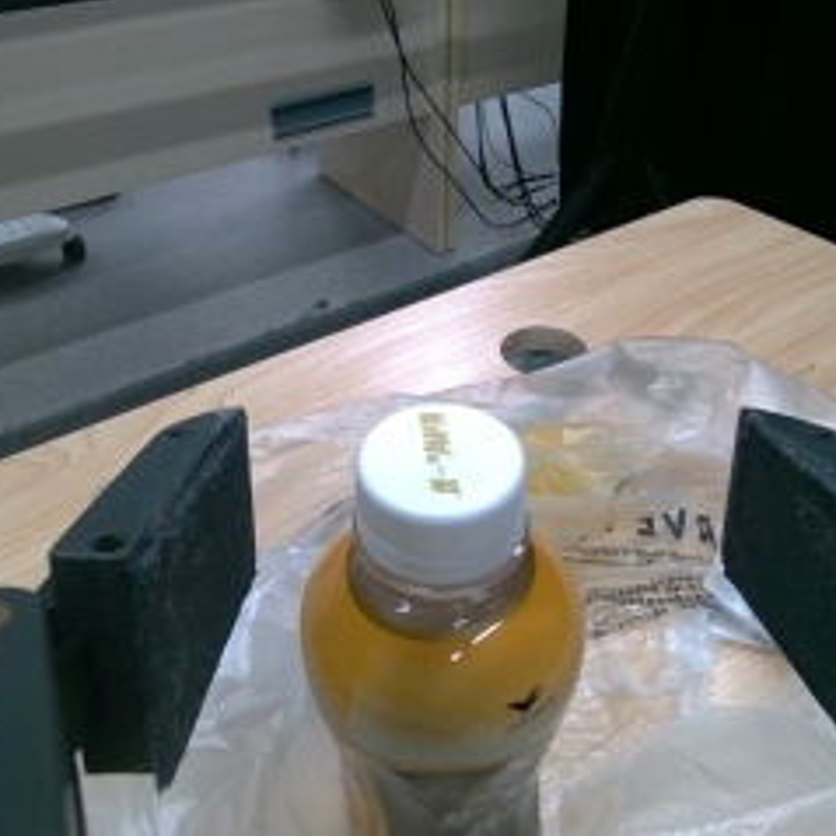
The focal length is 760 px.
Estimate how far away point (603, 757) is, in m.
0.247
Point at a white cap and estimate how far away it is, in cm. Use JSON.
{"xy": [442, 480], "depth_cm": 12.6}
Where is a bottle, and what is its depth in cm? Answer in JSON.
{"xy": [442, 662], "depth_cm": 13.5}
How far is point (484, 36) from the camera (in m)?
1.525
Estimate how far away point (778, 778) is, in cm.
22.7
